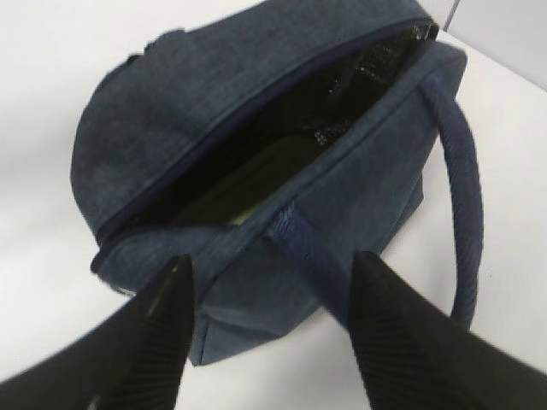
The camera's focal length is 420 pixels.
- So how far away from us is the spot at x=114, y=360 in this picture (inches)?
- Approx. 2.7 in
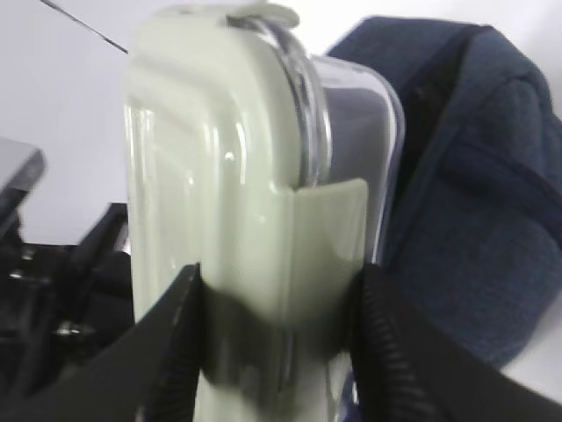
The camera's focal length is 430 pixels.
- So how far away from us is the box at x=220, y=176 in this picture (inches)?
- Approx. 3.9 in
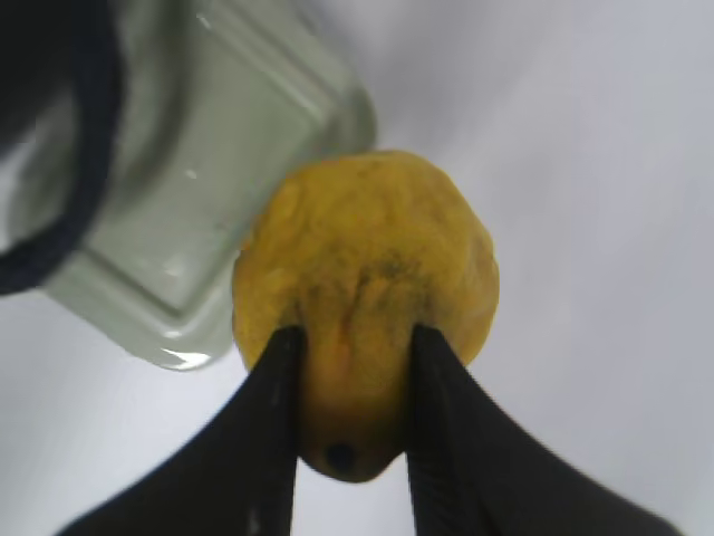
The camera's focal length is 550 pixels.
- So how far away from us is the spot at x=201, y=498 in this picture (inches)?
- Approx. 2.5 in
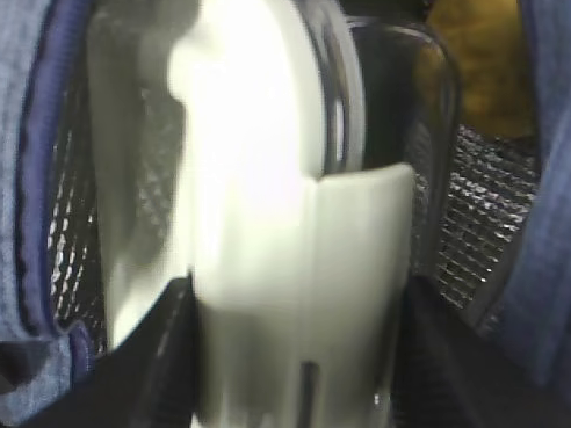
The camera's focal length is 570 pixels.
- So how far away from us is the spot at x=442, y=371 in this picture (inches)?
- Approx. 3.2 in
